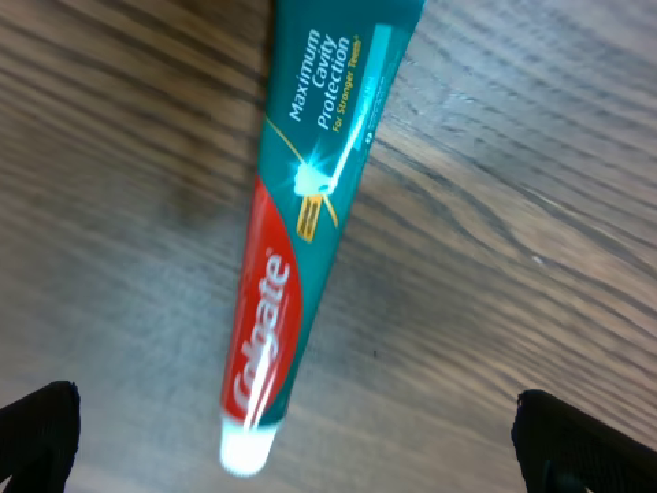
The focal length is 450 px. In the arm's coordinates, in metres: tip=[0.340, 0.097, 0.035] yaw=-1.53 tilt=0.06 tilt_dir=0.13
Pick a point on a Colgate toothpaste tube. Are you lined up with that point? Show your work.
Colgate toothpaste tube: pixel (342, 40)
Where the gripper would land: (296, 336)
Offset right in the image: about 0.010 m
Offset up in the image: about 0.072 m
Image right, in the arm's axes = (cos(yaw), sin(yaw)) = (cos(-1.53), sin(-1.53)) = (0.041, -0.999)
Image up, in the arm's axes = (-sin(yaw), cos(yaw)) = (0.999, 0.041)
Move = offset right * image right + offset up * image up = 0.010 * (0.041, -0.999) + 0.072 * (0.999, 0.041) = (0.072, -0.007) m
Target = tip + move = (0.340, 0.097) + (0.072, -0.007) = (0.412, 0.090) m
Distance to move = sqrt(0.072^2 + (-0.007)^2) = 0.072 m
Lined up (within 0.02 m)? 0.072 >= 0.02, so no
